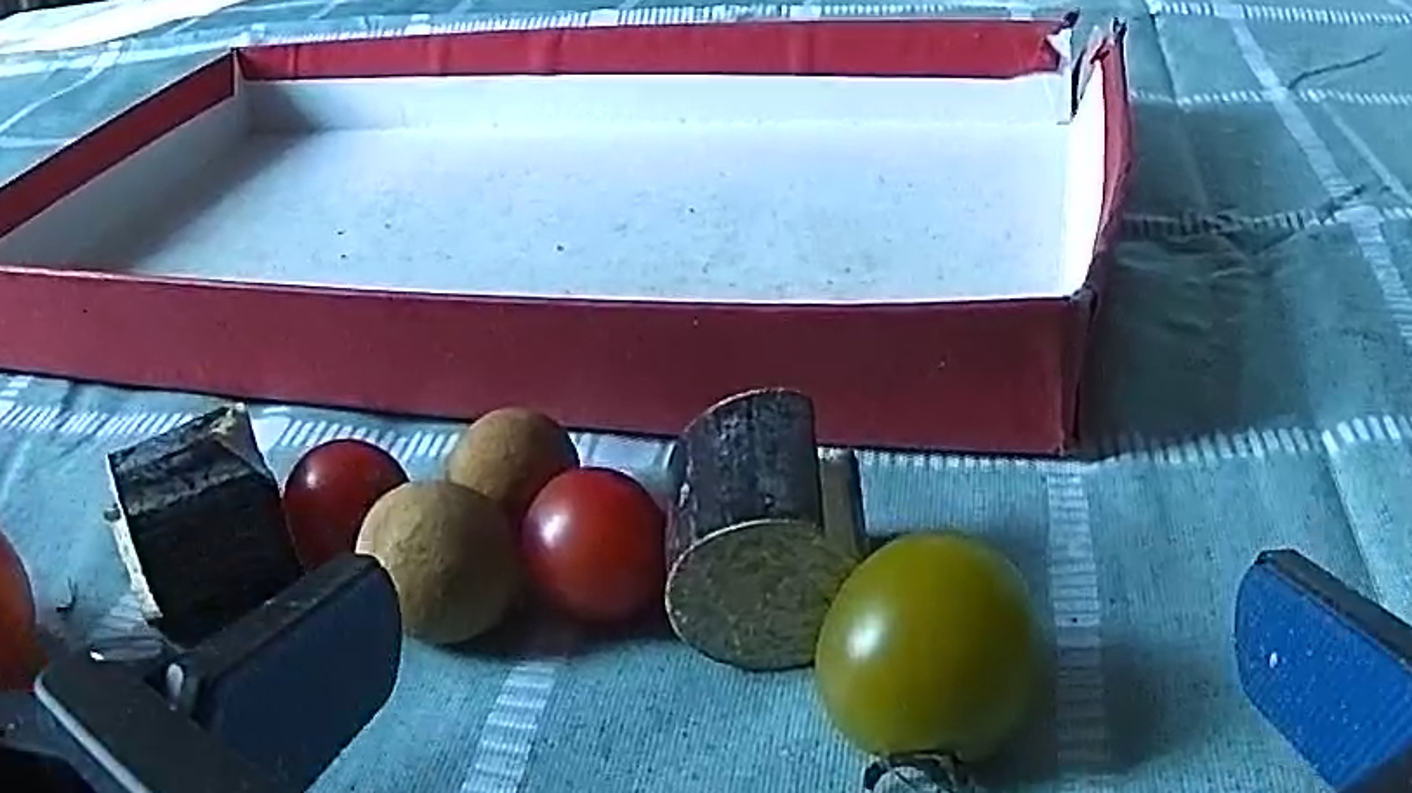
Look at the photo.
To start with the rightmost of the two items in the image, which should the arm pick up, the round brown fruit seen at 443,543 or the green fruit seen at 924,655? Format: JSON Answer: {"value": "the green fruit"}
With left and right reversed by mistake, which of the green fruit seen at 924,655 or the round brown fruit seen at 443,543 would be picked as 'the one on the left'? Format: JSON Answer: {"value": "the green fruit"}
